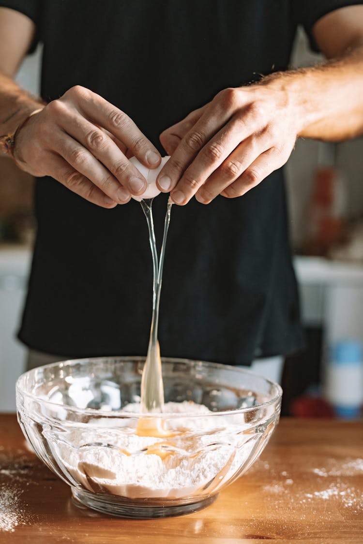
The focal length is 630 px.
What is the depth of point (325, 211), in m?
2.795
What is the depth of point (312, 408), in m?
2.395
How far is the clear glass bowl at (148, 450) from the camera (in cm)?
64.8
